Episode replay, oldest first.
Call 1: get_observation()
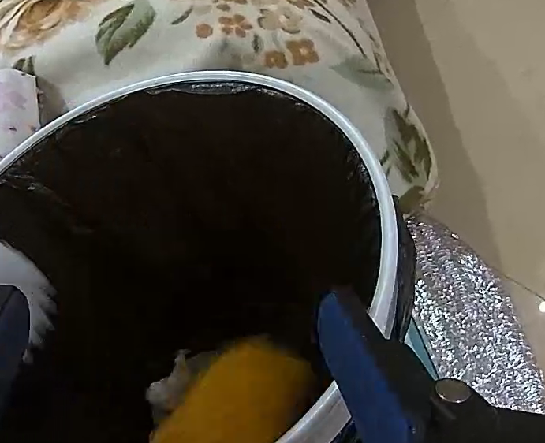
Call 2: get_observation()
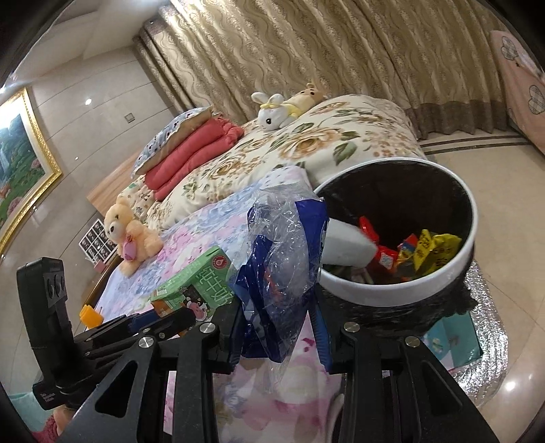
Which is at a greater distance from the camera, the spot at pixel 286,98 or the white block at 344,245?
The spot at pixel 286,98
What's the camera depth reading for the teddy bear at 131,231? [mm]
501 mm
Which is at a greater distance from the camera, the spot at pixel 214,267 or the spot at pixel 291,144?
The spot at pixel 291,144
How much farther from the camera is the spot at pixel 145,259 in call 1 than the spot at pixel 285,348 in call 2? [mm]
181 mm
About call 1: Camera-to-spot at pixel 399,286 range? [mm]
148 mm
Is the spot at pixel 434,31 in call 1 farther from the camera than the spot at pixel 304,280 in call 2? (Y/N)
Y
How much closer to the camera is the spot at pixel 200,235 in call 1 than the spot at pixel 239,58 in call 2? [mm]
894 mm
